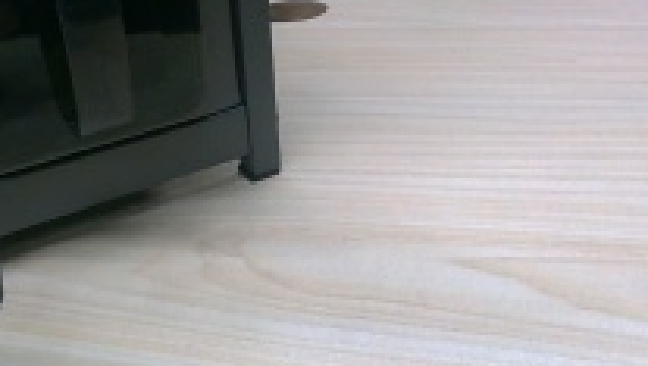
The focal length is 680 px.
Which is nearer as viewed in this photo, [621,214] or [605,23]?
[621,214]

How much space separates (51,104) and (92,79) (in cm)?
4.3

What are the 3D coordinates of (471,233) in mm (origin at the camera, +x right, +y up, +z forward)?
(72, -24, 348)

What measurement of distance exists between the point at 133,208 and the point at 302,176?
0.10 meters

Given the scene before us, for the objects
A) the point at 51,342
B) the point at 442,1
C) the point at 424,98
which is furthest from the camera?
the point at 442,1

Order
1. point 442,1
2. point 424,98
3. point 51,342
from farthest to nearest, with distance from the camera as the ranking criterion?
point 442,1, point 424,98, point 51,342

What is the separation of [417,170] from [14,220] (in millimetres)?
222

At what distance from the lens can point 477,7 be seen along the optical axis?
693mm

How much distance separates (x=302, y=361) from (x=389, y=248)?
0.08m

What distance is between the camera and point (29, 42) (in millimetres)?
292

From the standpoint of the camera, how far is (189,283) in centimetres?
32.2

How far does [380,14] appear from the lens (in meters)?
0.70

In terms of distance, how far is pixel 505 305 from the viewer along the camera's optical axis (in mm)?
300

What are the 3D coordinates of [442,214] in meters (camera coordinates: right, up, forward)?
(0.061, -0.016, 0.364)

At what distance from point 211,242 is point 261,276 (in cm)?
4.2

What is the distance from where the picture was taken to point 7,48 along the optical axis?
28.8cm

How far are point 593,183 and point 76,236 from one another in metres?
0.28

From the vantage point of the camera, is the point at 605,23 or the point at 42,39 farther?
the point at 605,23

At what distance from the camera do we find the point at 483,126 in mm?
450

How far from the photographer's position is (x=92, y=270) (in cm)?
33.3

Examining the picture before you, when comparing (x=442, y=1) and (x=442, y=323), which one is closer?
(x=442, y=323)

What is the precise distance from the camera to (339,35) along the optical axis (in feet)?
2.08

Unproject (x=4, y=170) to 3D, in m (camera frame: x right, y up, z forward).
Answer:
(-0.152, 0.006, 0.312)
